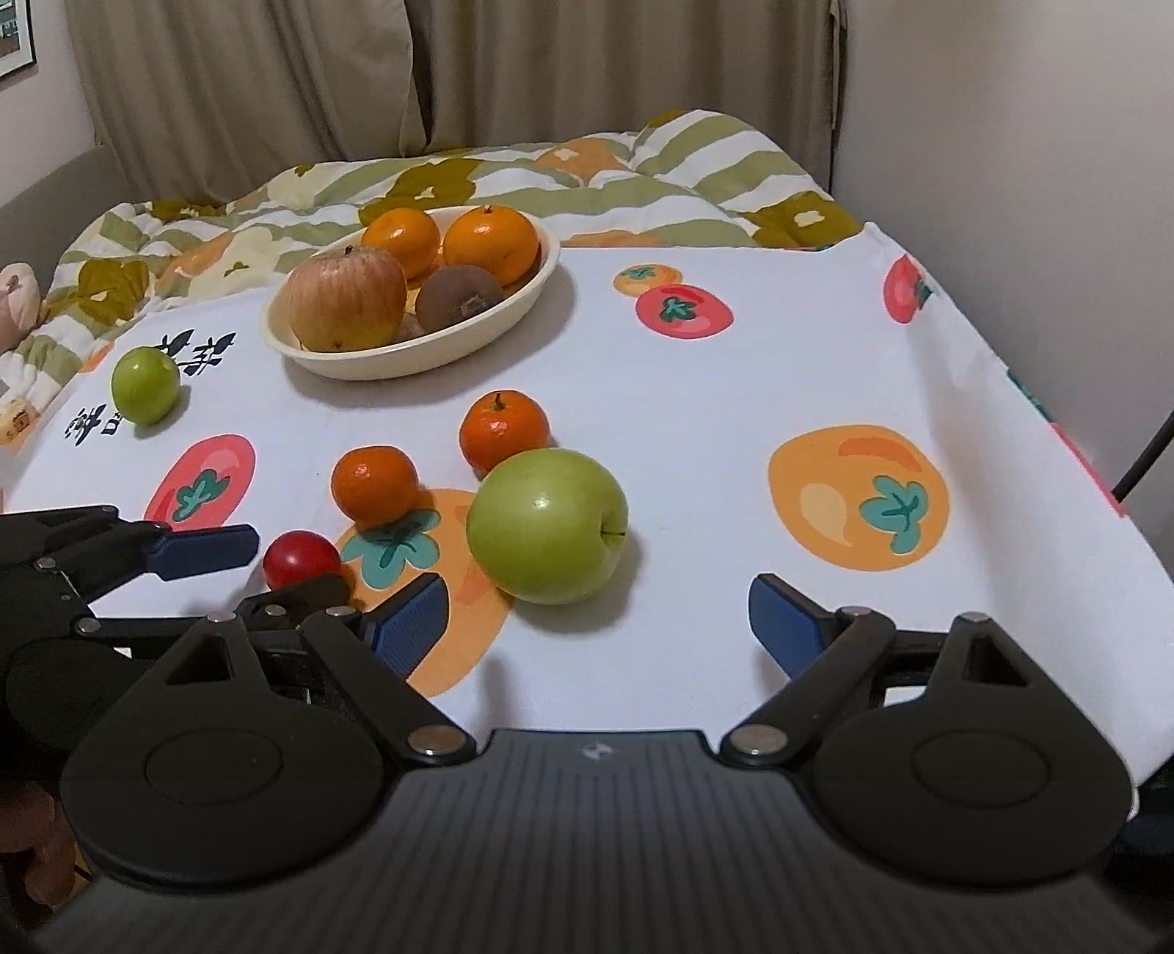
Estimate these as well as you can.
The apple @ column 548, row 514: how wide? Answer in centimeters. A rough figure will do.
5 centimeters.
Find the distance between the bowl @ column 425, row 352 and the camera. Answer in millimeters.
265 millimeters.
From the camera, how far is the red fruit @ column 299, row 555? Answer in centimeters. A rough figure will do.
19 centimeters.
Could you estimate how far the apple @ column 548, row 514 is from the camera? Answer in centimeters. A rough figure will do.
17 centimeters.
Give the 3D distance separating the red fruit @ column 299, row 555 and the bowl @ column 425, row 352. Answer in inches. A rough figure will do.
5 inches.
